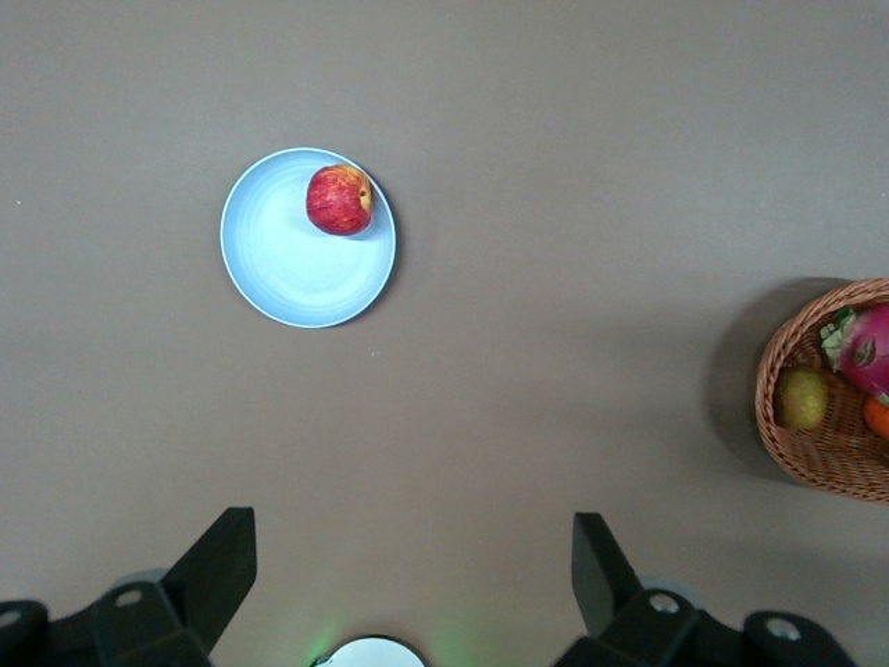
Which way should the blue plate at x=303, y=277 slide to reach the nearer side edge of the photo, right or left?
left
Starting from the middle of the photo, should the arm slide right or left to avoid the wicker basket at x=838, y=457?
left
